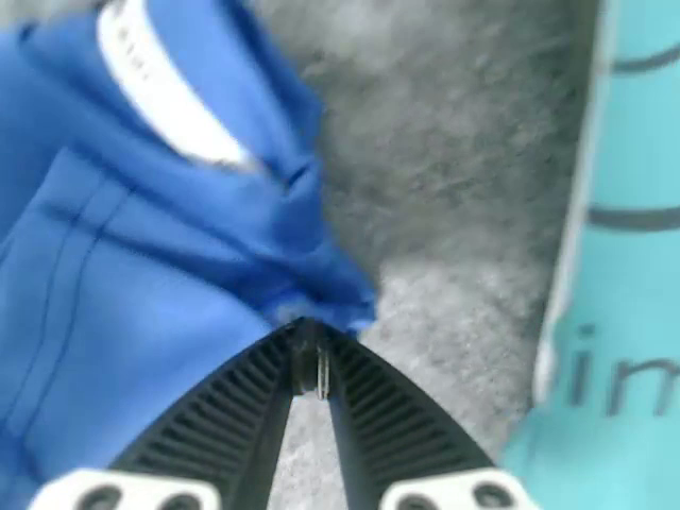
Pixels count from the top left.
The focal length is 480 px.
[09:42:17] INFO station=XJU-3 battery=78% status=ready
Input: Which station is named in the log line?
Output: The log line names station XJU-3.
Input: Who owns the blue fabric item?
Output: The photo can't show who owns the blue fabric item.
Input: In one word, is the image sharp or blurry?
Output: Blurry
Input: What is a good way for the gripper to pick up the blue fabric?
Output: Pinch a raised fold gently
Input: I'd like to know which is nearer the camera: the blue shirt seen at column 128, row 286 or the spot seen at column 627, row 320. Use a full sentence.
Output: Comparing how far the blue shirt seen at column 128, row 286 and the spot seen at column 627, row 320 are from the camera, the nearer is the spot seen at column 627, row 320.
